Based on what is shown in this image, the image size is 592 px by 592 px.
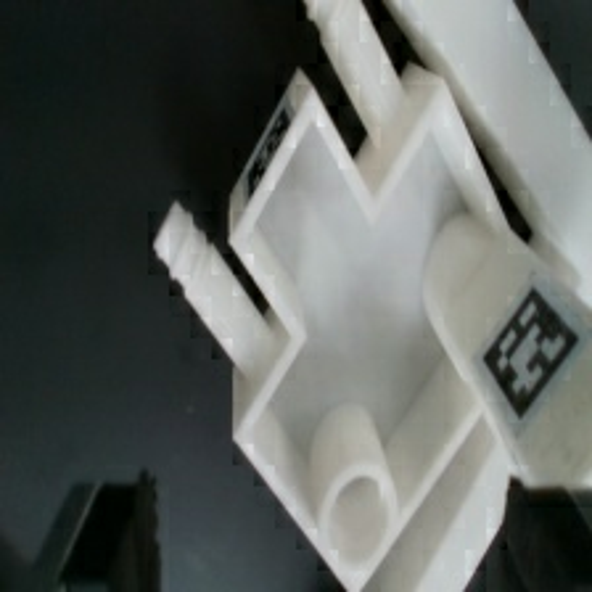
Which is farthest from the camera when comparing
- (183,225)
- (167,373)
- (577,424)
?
(167,373)

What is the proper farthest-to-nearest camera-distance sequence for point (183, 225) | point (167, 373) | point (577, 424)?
point (167, 373), point (183, 225), point (577, 424)

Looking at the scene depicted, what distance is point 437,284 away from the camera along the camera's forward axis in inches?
6.62

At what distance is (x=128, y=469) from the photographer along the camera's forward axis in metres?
0.182

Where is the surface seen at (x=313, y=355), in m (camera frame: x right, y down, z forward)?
(0.006, 0.016, 0.181)

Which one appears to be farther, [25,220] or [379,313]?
[379,313]

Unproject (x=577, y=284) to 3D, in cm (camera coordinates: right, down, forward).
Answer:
(10.7, -0.2, 16.2)

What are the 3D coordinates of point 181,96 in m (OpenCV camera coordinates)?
(-0.043, -0.040, 0.152)

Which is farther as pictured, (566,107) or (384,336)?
(384,336)

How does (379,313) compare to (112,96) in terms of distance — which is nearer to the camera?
(112,96)

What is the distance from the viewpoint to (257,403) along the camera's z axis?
0.492 feet

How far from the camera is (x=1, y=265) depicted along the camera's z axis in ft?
0.510

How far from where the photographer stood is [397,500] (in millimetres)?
178

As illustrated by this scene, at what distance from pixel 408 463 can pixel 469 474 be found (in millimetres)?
25

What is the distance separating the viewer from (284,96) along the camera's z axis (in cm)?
15.6

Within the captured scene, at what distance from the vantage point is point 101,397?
17.3 cm

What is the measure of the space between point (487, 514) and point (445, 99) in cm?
10.3

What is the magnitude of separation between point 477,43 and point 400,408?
0.313 feet

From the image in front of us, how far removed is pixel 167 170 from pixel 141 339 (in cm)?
4.2

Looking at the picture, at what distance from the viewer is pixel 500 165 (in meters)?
0.156

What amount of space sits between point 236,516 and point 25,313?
10.0 centimetres

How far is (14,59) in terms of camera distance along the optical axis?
141 mm

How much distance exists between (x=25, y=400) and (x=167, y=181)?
0.078 metres
